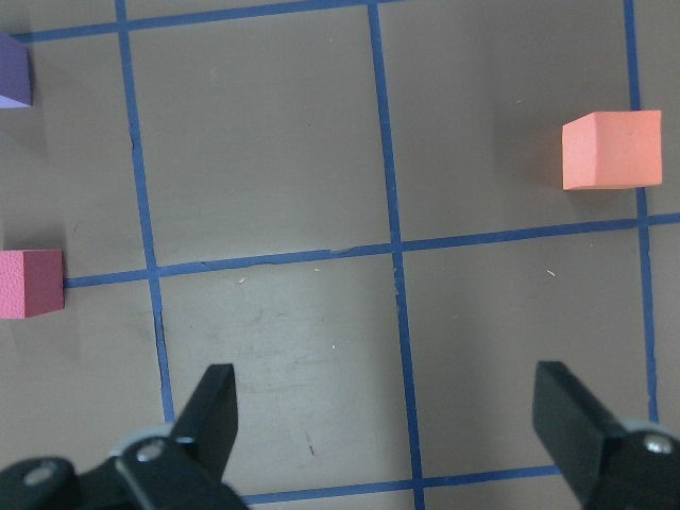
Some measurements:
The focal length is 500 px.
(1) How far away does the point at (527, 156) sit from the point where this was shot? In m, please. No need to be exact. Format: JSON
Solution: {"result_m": 0.48}
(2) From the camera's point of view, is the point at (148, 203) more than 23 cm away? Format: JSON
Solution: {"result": true}
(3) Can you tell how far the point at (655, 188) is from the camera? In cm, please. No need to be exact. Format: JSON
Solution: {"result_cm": 48}
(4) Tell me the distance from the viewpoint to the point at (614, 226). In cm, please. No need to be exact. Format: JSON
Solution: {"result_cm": 48}
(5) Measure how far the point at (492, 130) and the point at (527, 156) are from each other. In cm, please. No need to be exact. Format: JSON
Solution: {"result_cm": 4}
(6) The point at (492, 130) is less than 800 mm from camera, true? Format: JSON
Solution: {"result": true}
